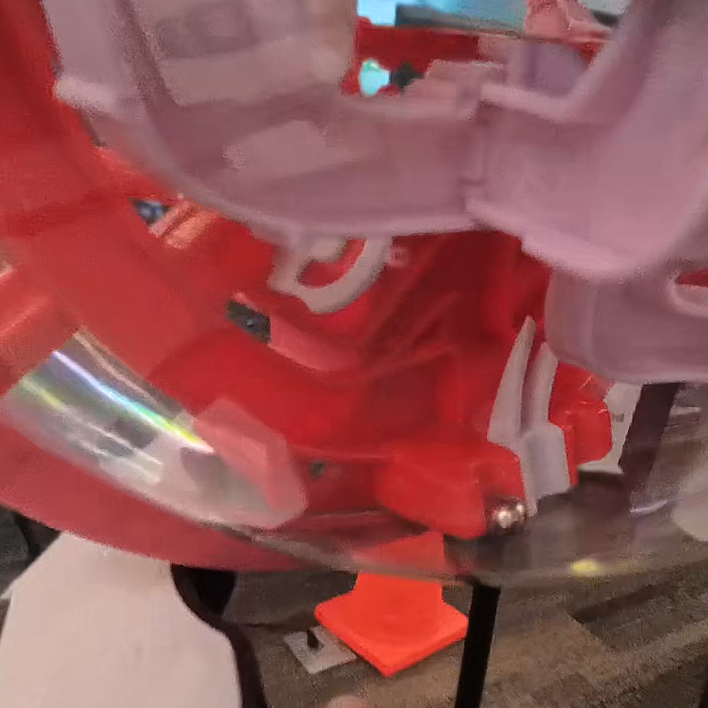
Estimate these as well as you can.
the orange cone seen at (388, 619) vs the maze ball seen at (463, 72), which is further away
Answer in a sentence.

Comparing how far the orange cone seen at (388, 619) and the maze ball seen at (463, 72) are from the camera, the farther is the orange cone.

